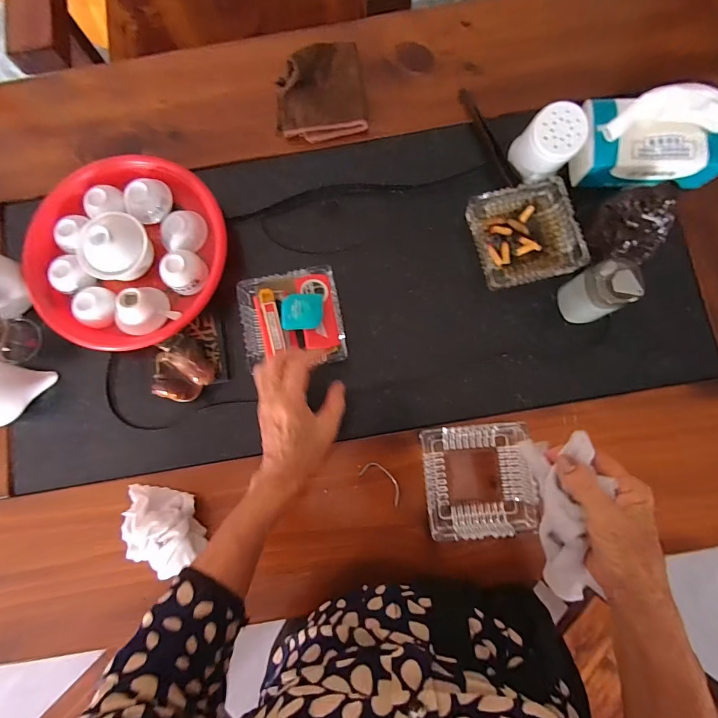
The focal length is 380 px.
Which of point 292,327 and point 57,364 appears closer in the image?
point 292,327

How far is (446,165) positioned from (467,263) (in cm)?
14.5

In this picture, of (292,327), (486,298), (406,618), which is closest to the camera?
(406,618)

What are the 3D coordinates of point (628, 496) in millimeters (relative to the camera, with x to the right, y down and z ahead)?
(214, 109, 303)

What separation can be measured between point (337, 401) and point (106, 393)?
0.331 m

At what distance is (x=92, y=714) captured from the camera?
9.70 inches

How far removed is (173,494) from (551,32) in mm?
805

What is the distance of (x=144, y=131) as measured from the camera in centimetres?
53.8

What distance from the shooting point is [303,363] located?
36.3 cm

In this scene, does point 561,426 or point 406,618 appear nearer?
point 406,618

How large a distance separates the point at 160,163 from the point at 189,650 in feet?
1.726

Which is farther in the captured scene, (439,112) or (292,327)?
(439,112)

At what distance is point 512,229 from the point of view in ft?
1.625

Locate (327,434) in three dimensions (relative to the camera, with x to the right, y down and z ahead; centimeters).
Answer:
(-3.0, 7.2, 36.4)

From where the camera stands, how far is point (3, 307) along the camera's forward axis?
0.480 meters

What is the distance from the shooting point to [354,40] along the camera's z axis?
535 millimetres

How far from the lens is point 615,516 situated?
0.951 feet

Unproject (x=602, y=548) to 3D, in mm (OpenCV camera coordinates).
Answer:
(186, 145, 291)

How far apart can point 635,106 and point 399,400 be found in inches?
16.70

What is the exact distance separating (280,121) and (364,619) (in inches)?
23.60

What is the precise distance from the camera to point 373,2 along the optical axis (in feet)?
2.158

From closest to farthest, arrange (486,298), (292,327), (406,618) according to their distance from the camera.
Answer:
1. (406,618)
2. (292,327)
3. (486,298)

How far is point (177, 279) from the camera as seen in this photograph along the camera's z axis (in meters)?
0.480
